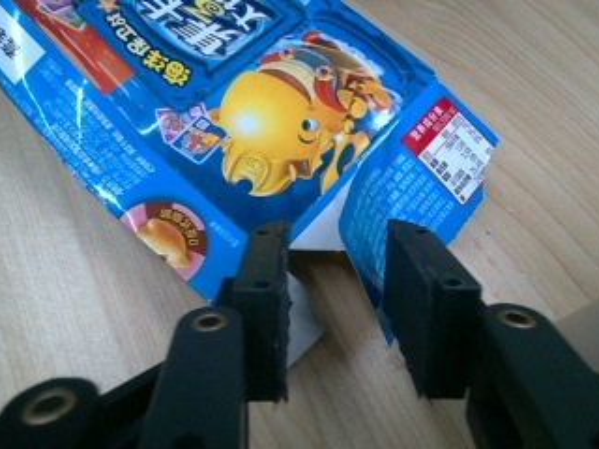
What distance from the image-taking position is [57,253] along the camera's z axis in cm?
12.9

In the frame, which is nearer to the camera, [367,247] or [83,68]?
[367,247]

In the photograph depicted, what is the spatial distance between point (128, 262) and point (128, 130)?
4.2 centimetres

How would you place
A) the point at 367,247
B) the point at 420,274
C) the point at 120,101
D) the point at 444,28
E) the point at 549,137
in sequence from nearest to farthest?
1. the point at 420,274
2. the point at 367,247
3. the point at 120,101
4. the point at 549,137
5. the point at 444,28

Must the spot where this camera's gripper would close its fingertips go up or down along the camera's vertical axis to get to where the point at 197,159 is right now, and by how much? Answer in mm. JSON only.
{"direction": "up", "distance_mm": 26}

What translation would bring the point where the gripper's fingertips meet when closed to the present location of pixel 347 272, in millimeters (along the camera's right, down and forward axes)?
(6, 10, 25)

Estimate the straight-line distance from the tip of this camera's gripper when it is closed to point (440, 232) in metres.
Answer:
0.040

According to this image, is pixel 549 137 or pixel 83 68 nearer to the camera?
pixel 83 68

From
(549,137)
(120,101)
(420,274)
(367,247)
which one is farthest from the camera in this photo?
(549,137)

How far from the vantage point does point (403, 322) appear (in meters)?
0.086

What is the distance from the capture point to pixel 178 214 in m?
0.118

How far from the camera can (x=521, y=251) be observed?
148mm

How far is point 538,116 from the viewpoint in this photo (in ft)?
0.593

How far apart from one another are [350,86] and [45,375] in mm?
126

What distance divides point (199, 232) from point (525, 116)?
152 millimetres

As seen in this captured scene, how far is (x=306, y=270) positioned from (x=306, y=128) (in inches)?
1.82

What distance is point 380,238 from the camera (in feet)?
0.342

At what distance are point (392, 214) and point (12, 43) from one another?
13.5cm

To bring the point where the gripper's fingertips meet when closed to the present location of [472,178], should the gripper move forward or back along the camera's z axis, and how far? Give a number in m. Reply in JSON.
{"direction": "forward", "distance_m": 0.024}

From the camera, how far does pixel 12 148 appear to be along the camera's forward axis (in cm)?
14.5

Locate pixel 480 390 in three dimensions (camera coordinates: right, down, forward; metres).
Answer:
(0.032, 0.029, 0.070)

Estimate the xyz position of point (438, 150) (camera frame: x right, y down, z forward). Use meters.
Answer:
(0.046, -0.024, 0.133)

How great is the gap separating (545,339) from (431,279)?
0.064 ft

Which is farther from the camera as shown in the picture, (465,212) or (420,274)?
(465,212)

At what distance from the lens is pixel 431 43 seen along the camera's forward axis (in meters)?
0.195

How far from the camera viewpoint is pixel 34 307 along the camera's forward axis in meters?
0.121

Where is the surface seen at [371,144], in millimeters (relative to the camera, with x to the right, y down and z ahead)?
(23, -25, 129)
